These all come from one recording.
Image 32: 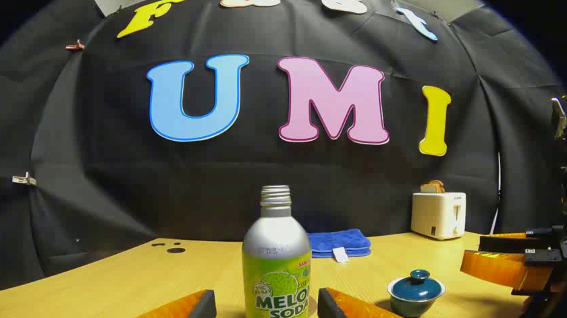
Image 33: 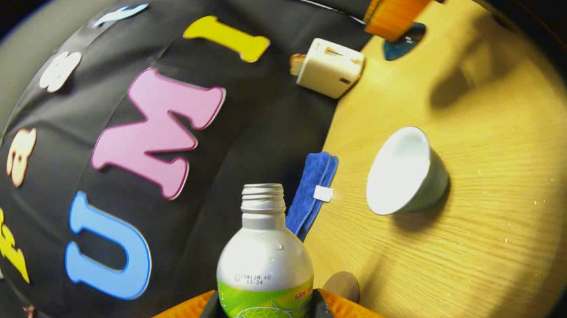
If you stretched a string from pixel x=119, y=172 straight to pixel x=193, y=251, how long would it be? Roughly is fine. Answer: About 324 mm
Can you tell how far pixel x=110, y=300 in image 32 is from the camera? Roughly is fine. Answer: About 190 mm
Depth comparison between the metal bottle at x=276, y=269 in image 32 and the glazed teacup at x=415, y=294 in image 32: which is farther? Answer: The glazed teacup
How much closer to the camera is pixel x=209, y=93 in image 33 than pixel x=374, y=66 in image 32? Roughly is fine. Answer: 97 mm
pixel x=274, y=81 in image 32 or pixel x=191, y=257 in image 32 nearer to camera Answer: Pixel x=191, y=257 in image 32
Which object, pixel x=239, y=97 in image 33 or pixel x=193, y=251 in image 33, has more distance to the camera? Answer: Pixel x=239, y=97 in image 33
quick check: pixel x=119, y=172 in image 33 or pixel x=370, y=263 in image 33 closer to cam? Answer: Pixel x=370, y=263 in image 33
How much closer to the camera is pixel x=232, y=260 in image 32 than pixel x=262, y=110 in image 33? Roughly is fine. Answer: 151 mm
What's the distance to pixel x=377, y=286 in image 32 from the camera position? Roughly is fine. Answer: About 290 mm
